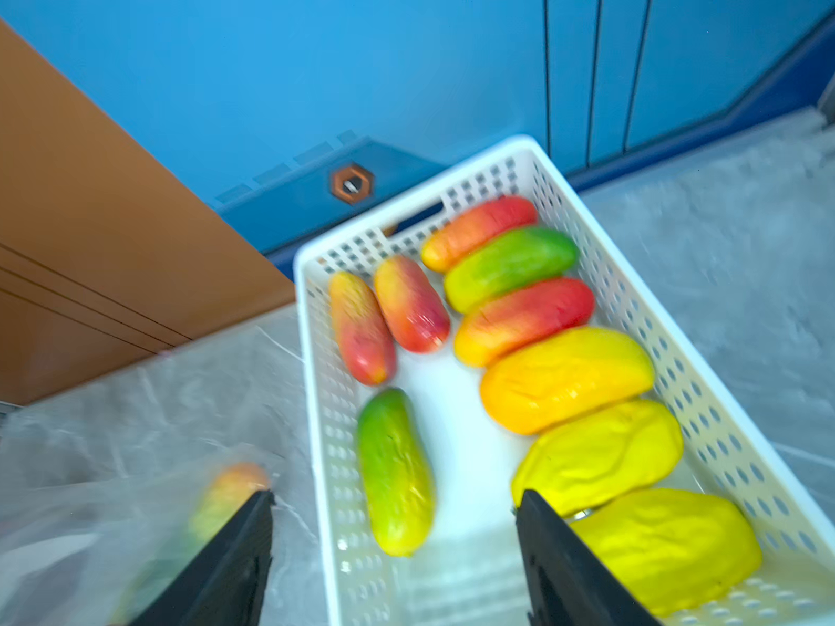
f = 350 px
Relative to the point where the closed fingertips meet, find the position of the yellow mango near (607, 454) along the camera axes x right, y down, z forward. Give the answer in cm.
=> [13.8, 3.9, 13.6]
